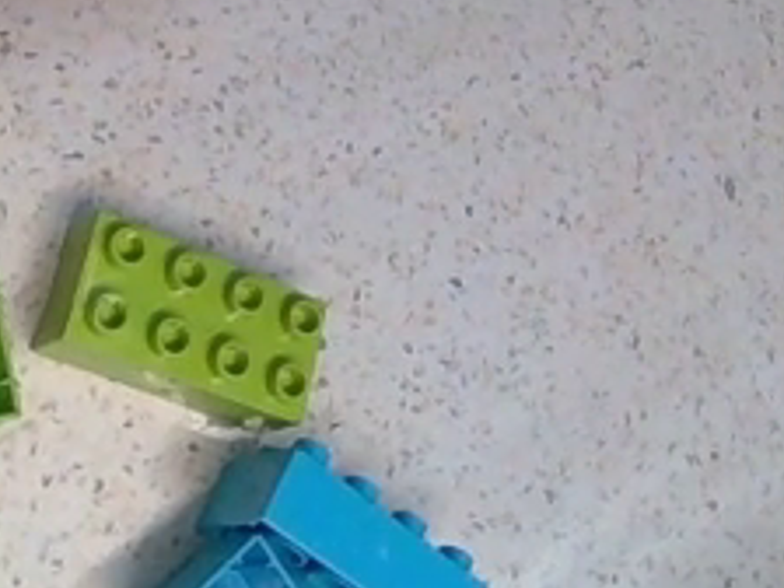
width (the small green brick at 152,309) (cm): 3.4
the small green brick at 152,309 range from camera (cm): 31.1
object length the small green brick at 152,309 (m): 0.064
